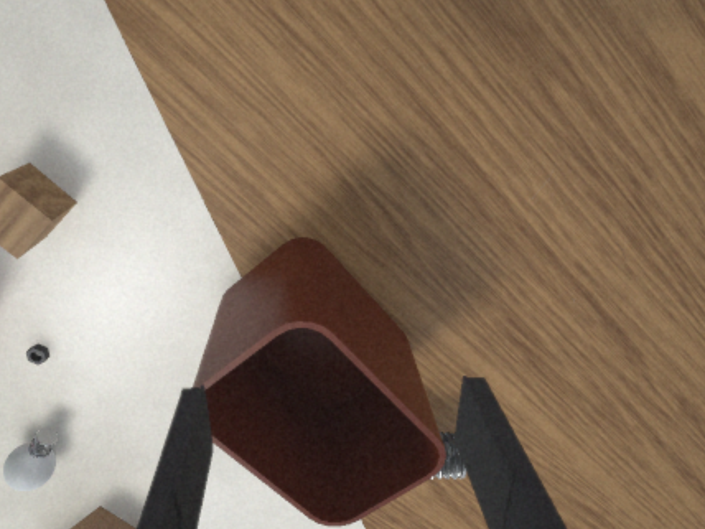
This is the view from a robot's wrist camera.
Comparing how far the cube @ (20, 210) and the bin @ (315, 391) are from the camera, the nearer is the cube.
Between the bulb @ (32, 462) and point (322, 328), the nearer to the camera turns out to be point (322, 328).
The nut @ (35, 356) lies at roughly 254 mm from the camera.
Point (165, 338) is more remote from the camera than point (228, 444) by 66 mm.
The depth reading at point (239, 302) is 220 mm.
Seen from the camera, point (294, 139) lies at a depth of 222 mm.
